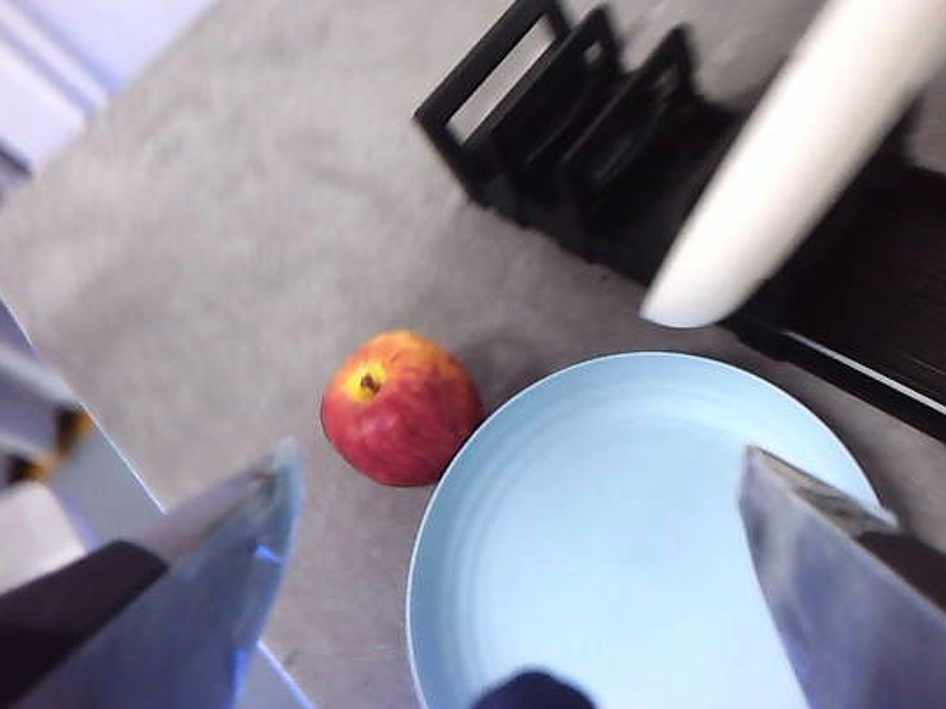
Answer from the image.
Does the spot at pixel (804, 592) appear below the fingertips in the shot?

yes

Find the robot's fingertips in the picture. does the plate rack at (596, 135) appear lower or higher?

higher

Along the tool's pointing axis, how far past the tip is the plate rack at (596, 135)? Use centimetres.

27.9

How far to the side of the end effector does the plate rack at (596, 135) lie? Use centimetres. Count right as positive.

+3.7

